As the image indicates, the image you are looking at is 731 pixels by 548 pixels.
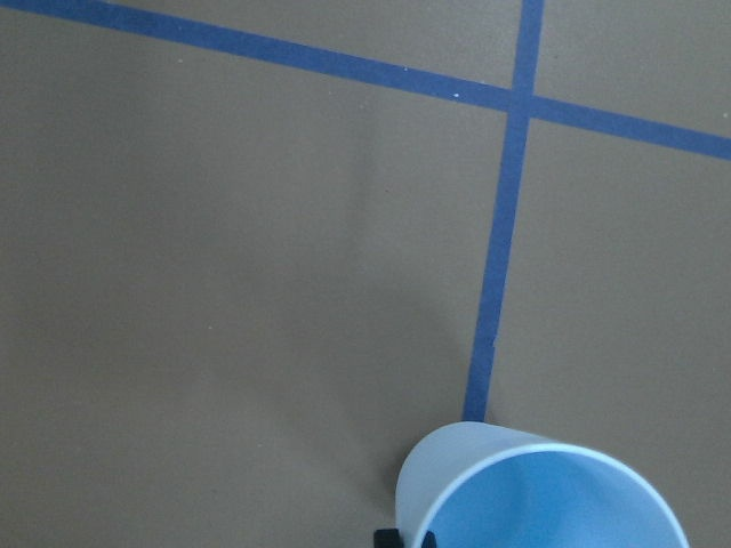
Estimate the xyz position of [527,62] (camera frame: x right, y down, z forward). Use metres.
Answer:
(0.070, -0.093, 0.229)

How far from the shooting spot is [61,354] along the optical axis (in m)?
0.203

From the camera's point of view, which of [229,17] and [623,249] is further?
[623,249]

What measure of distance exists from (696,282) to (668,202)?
38 mm

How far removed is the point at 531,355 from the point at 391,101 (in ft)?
0.406

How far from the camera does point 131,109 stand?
20.7 centimetres

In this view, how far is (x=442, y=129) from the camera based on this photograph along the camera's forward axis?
22.4cm

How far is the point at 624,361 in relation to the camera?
0.235 m

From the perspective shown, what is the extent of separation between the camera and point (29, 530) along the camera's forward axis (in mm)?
201

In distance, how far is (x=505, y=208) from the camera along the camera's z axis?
22.7 cm

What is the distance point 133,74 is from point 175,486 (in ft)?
0.533

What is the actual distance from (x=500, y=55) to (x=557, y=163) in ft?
0.173

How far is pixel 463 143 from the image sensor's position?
0.225m

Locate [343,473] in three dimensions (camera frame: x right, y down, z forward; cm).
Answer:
(-0.9, 8.1, 21.8)

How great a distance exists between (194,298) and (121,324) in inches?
1.15

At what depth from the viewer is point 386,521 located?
8.66 inches

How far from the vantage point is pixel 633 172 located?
0.236 metres

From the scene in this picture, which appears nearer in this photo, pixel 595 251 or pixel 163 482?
pixel 163 482

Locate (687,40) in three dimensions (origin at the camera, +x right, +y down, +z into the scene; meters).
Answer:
(0.146, -0.107, 0.239)
